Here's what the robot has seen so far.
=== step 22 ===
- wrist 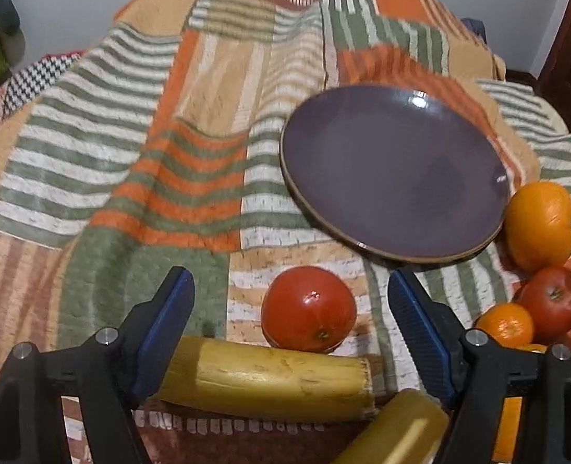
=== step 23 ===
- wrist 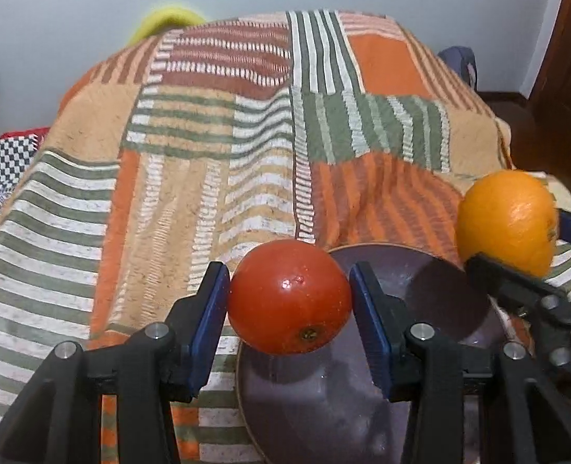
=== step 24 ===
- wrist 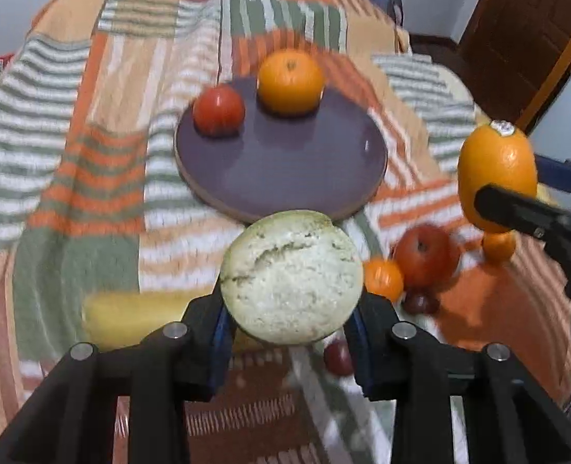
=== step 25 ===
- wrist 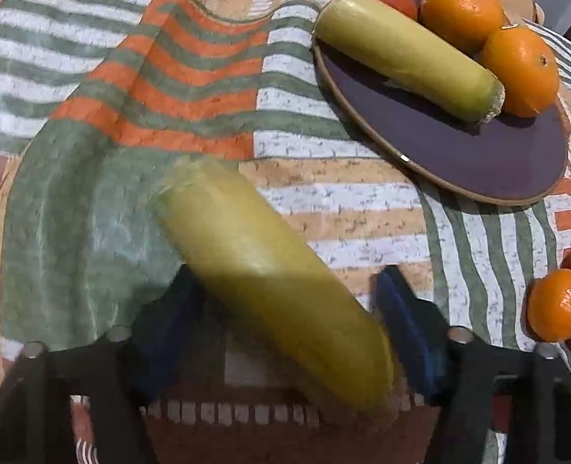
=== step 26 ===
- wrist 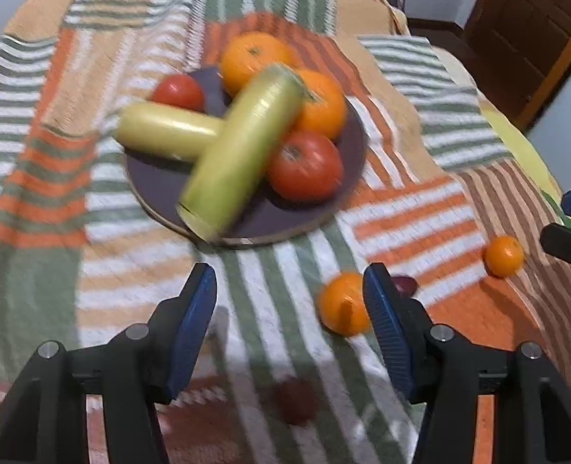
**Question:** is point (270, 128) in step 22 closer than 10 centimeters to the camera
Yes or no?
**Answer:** No.

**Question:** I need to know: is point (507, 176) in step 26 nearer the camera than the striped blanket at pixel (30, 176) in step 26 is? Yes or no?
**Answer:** No.

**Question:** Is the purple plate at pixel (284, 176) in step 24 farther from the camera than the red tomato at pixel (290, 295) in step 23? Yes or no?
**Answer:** Yes.

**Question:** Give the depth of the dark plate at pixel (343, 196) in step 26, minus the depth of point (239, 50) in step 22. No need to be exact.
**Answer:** -13 centimeters.

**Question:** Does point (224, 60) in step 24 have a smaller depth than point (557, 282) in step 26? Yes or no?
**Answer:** No.

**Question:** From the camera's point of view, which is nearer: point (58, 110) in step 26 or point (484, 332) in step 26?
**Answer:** Point (484, 332) in step 26.

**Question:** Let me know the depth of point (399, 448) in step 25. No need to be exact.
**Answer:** Approximately 10 centimeters.

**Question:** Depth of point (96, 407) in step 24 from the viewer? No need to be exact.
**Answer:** Approximately 6 centimeters.

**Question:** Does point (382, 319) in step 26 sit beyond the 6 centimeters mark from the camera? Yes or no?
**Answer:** Yes.

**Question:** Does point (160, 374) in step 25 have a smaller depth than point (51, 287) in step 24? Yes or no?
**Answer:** Yes.

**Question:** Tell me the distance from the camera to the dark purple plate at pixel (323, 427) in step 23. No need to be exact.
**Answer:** Approximately 18 centimeters.

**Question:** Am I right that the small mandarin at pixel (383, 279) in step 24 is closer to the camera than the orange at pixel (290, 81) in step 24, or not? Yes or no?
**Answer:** Yes.

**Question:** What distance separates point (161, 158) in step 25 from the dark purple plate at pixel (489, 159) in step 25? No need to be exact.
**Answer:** Approximately 17 centimeters.

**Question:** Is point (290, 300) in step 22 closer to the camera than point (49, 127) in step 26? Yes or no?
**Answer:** Yes.

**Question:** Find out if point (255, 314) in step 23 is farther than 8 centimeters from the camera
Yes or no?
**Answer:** Yes.

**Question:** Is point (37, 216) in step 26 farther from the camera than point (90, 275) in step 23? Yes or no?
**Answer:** No.

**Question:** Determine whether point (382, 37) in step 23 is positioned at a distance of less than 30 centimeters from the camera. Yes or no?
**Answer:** No.

